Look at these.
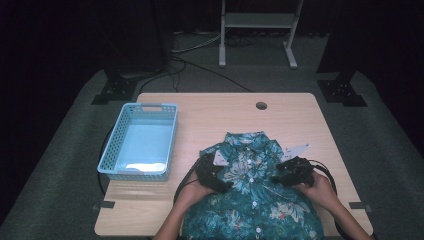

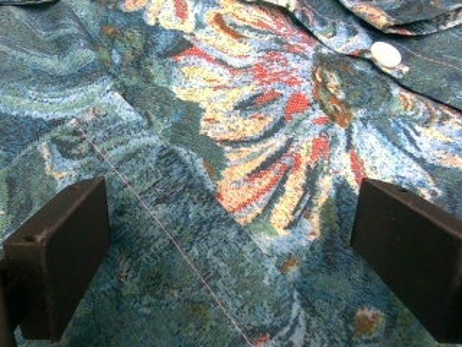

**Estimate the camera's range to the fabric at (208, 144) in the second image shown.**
About 0.098 m.

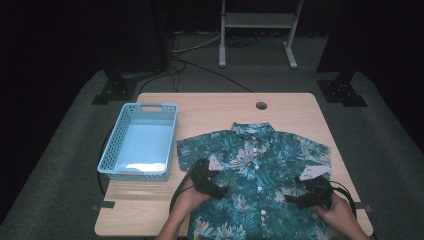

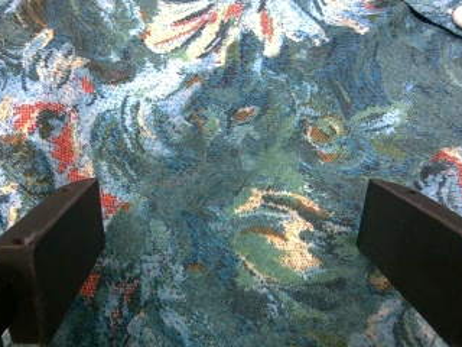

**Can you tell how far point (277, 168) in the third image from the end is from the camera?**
About 0.111 m.

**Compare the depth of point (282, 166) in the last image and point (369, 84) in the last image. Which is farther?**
Point (369, 84) in the last image.

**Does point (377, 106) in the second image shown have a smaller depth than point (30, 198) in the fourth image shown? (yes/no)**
No.

